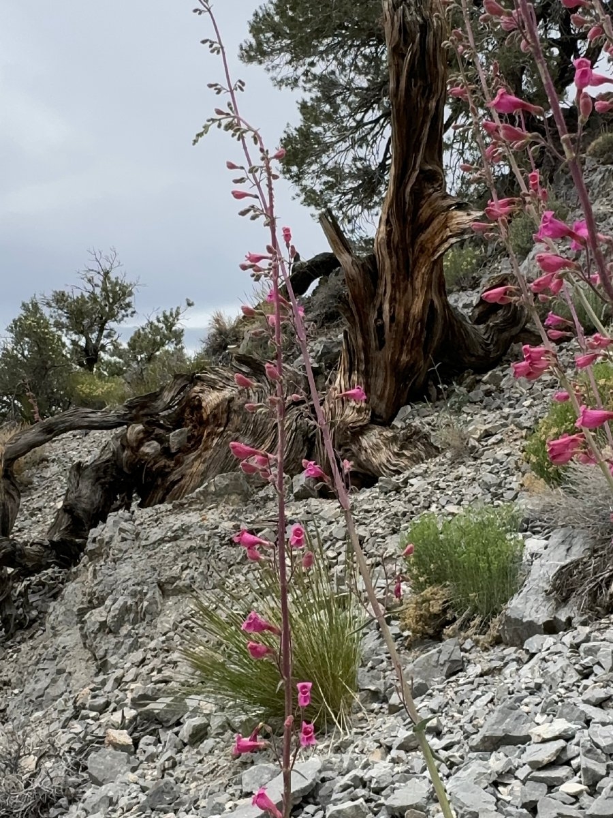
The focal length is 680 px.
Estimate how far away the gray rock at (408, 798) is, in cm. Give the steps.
Edges: (385, 800), (429, 800)
True size: about 13.6 cm
Size in the image = 429 - 385 = 44 px
Distance = focal length * true size / size in the image = 680 * 13.6 / 44 = 210.2 cm
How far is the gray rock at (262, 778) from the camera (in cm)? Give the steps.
Edges: (241, 788), (278, 767)
True size: about 16.1 cm
Size in the image = sqrt((278 - 241)^2 + (788 - 767)^2) = 43 px
Distance = focal length * true size / size in the image = 680 * 16.1 / 43 = 254.6 cm
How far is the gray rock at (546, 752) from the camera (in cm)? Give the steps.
Edges: (522, 762), (566, 743)
True size: about 15.1 cm
Size in the image = sqrt((566 - 522)^2 + (762 - 743)^2) = 48 px
Distance = focal length * true size / size in the image = 680 * 15.1 / 48 = 213.9 cm
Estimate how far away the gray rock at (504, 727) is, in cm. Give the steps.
Edges: (470, 741), (532, 726)
True size: about 21.2 cm
Size in the image = sqrt((532 - 470)^2 + (741 - 726)^2) = 64 px
Distance = focal length * true size / size in the image = 680 * 21.2 / 64 = 225.2 cm
